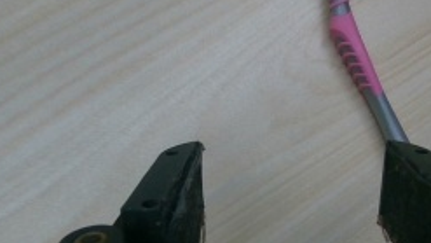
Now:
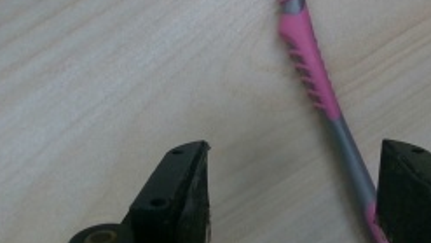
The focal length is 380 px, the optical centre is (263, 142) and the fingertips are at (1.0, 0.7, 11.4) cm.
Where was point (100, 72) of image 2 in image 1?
[186, 59]
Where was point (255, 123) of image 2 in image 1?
[312, 103]
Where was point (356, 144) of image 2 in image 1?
[397, 119]
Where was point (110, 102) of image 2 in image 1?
[194, 83]
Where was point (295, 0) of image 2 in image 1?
[342, 6]
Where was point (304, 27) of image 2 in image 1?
[351, 24]
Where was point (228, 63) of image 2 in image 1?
[289, 55]
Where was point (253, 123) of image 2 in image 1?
[311, 103]
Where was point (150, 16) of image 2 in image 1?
[227, 19]
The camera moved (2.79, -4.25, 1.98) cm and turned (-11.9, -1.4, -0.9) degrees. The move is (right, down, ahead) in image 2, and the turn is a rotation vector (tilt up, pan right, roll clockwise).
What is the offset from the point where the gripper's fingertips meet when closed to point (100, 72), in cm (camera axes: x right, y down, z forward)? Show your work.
Same point in image 1: (186, 59)
Lens distortion: small
Corrected for the turn = (186, 59) rotated by (11.9, 1.4, 0.9) degrees = (193, -30)
Shift in y = -30 - 72 = -102 px
Pixels from centre = -30 - 142 = -172 px
Depth = (focal length * move down - pixels from centre * move ahead) / shift = (380 * (-4.25) - (-172) * 1.98) / (-102) = (-1615 - (-340.56)) / (-102) = -1274.44 / (-102) = 12.5 cm
Right of the camera = (x - centre x) * depth / focal length = (100 - 263) * 12.5 / 380 = -5.4 cm
Down from the camera = (y - centre y) * depth / focal length = (72 - 142) * 12.5 / 380 = -2.3 cm
From the fingertips = (right, down, depth) - fingertips = (-5.4, -2.3, 12.5) - (1.0, 0.7, 11.4) = (-6.4, -3.0, 1.1) cm
Between the fingers? no
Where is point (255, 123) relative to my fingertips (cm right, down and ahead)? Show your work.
Same point in image 1: (312, 103)
Lens distortion: small
Corrected for the turn = (312, 103) rotated by (11.9, 1.4, 0.9) degrees = (325, 21)
Shift in y = 21 - 123 = -102 px
Pixels from centre = 21 - 142 = -121 px
Depth = (focal length * move down - pixels from centre * move ahead) / shift = (380 * (-4.25) - (-121) * 1.98) / (-102) = (-1615 - (-239.58)) / (-102) = -1375.42 / (-102) = 13.5 cm
Right of the camera = (x - centre x) * depth / focal length = (255 - 263) * 13.5 / 380 = -0.3 cm
Down from the camera = (y - centre y) * depth / focal length = (123 - 142) * 13.5 / 380 = -0.7 cm
From the fingertips = (right, down, depth) - fingertips = (-0.3, -0.7, 13.5) - (1.0, 0.7, 11.4) = (-1.3, -1.4, 2.1) cm
Between the fingers? no
